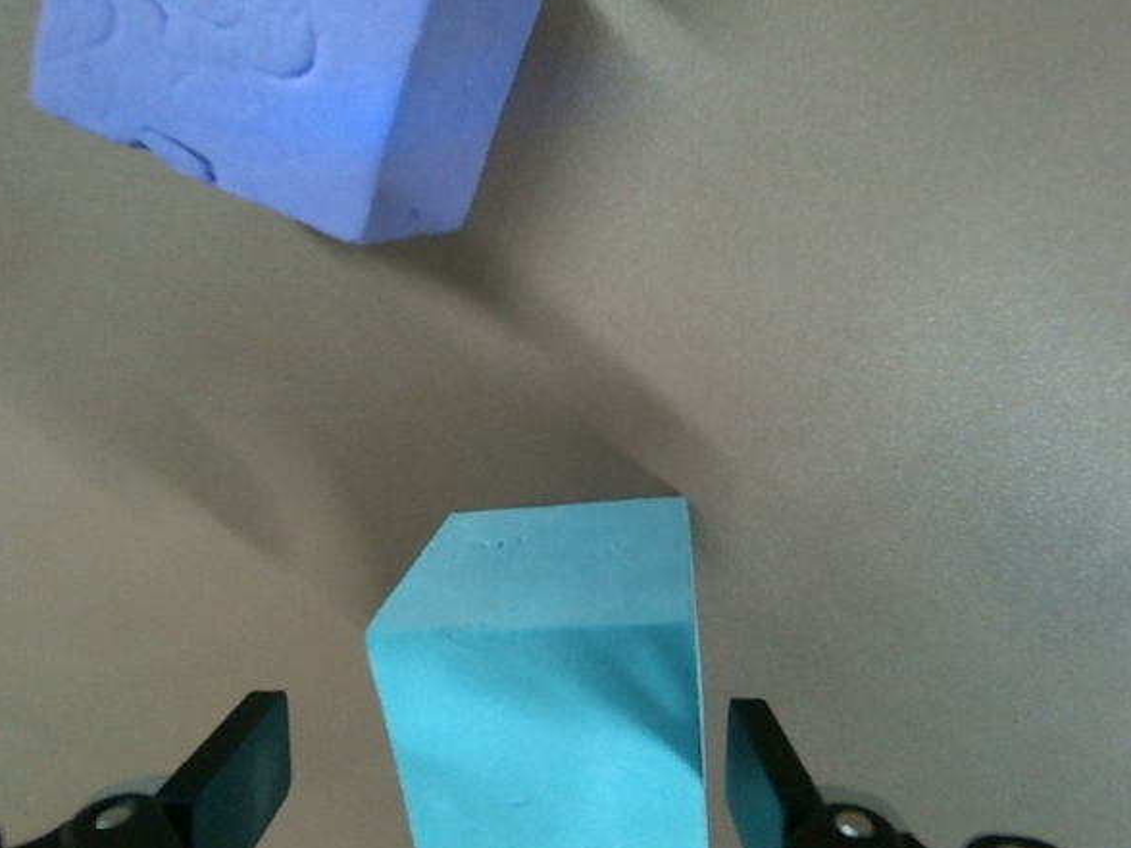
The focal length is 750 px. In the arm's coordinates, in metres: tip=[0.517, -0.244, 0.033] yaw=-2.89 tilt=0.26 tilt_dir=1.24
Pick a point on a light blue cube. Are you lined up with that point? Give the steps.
Light blue cube: at (547, 745)
Going straight down, the gripper lands at: (509, 736)
Gap right in the image: about 0.012 m
Gap up in the image: about 0.014 m
Image right, in the arm's axes = (cos(yaw), sin(yaw)) = (cos(-2.89), sin(-2.89)) = (-0.969, -0.249)
Image up, in the arm's axes = (-sin(yaw), cos(yaw)) = (0.249, -0.969)
Move = gap right * image right + gap up * image up = 0.012 * (-0.969, -0.249) + 0.014 * (0.249, -0.969) = (-0.008, -0.017) m
New position = tip + move = (0.517, -0.244) + (-0.008, -0.017) = (0.509, -0.261) m
Length of the move = sqrt((-0.008)^2 + (-0.017)^2) = 0.019 m
Lined up (within 0.02 m)? 0.019 < 0.02, so yes
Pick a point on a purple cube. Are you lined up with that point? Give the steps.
Purple cube: at (283, 91)
Going straight down, the gripper lands at: (509, 736)
Gap right in the image: about -0.024 m
Gap up in the image: about 0.128 m
Image right, in the arm's axes = (cos(yaw), sin(yaw)) = (cos(-2.89), sin(-2.89)) = (-0.969, -0.249)
Image up, in the arm's axes = (-sin(yaw), cos(yaw)) = (0.249, -0.969)
Move = gap right * image right + gap up * image up = -0.024 * (-0.969, -0.249) + 0.128 * (0.249, -0.969) = (0.055, -0.118) m
New position = tip + move = (0.517, -0.244) + (0.055, -0.118) = (0.572, -0.362) m
Length of the move = sqrt(0.055^2 + (-0.118)^2) = 0.130 m
Lined up (within 0.02 m)? 0.130 >= 0.02, so no
